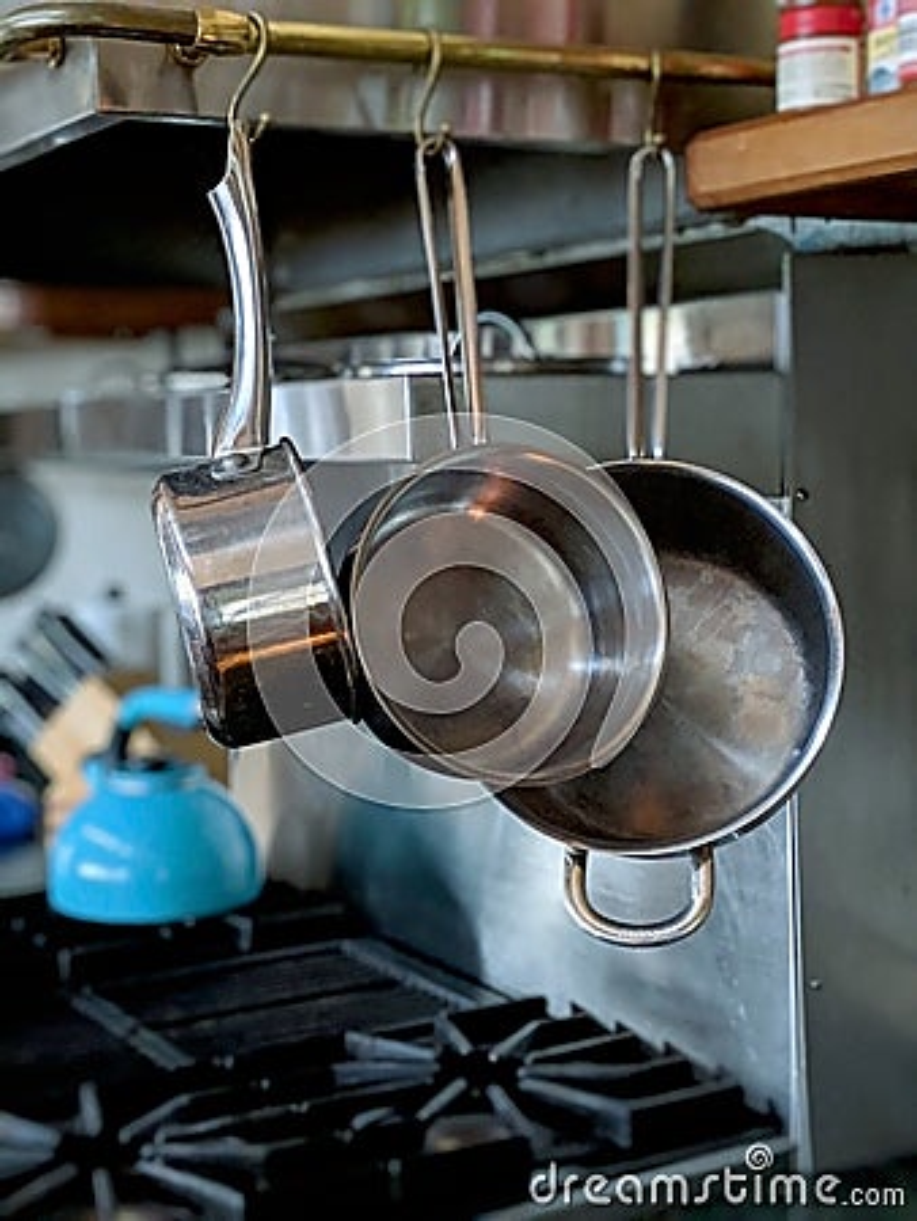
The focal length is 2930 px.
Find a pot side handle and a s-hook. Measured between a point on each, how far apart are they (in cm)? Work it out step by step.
Pot side handle: pixel (638, 932), depth ≈ 178.7 cm
S-hook: pixel (250, 77), depth ≈ 188.4 cm
Offset across the image ≈ 59.1 cm
Depth offset = 188.4 - 178.7 = 9.7 cm
Distance = √(offset across the image² + depth offset²) = √(59.1² + 9.7²) = 59.9 cm
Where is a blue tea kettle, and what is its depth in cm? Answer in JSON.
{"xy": [153, 831], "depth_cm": 249.2}
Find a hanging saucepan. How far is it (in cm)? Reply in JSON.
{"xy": [712, 655], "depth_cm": 189.6}
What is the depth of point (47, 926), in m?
2.516
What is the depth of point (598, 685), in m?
1.867
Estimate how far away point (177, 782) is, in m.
2.536
